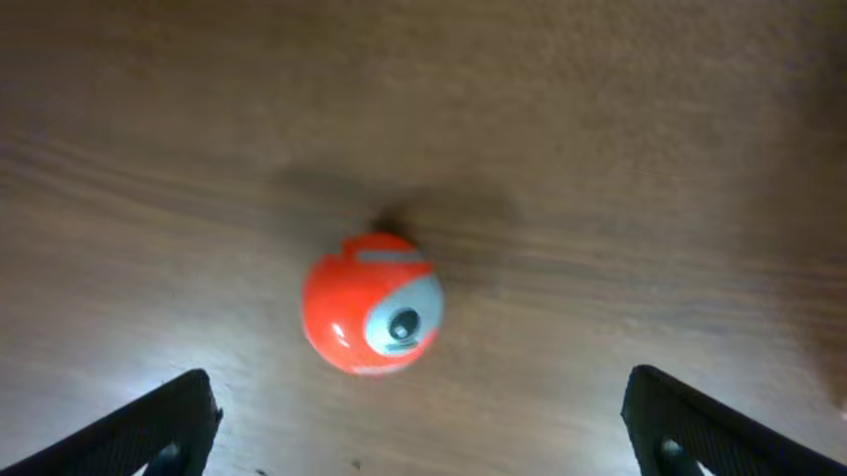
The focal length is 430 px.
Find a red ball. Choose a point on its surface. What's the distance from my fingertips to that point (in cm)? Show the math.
Where the fingertips would meet: at (420, 391), depth ≈ 9.5 cm
Red ball: at (375, 296), depth ≈ 15.9 cm
Ahead = object depth − fingertip depth = 15.9 − 9.5 = 6.4 cm
Right of the fingertips ≈ -1.7 cm
Down from the fingertips ≈ -1.2 cm
Distance = √(ahead² + right² + down²) = √(6.4² + (-1.7)² + (-1.2)²) = 6.7 cm
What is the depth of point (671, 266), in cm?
19.8
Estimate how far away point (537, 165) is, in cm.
20.0
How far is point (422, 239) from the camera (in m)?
0.211
